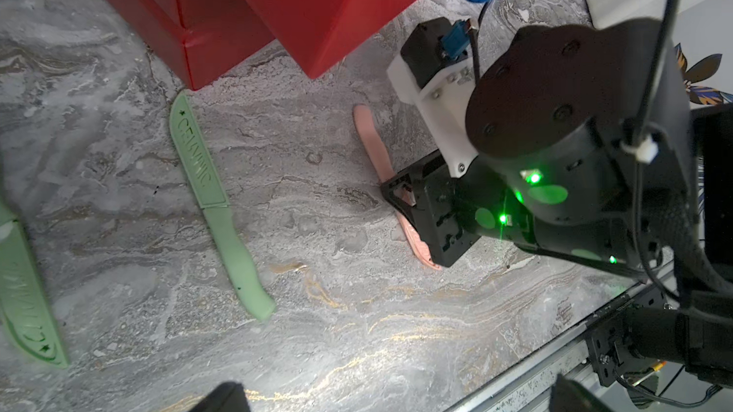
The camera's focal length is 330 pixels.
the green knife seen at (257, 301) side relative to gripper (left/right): Left
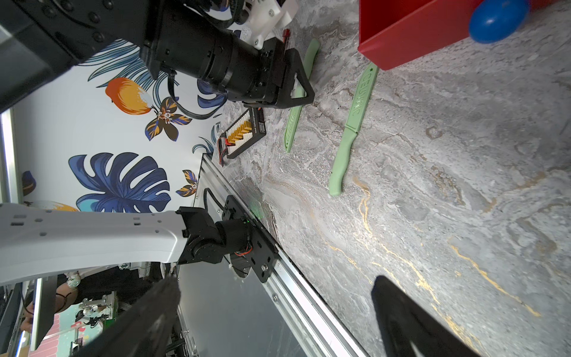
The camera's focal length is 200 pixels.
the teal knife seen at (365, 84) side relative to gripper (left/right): Right
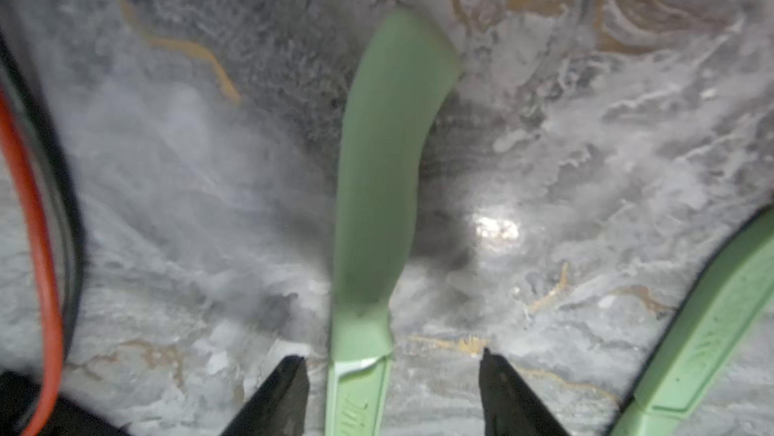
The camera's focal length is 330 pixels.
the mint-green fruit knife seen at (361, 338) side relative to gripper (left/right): Left
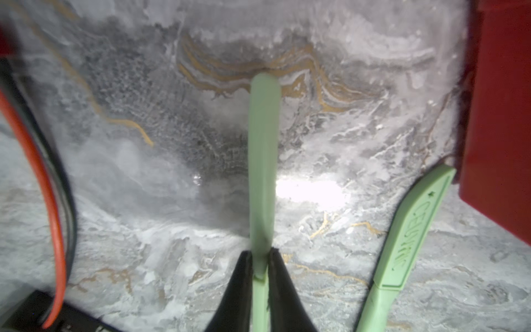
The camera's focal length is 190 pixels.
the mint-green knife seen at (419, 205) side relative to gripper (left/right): Right
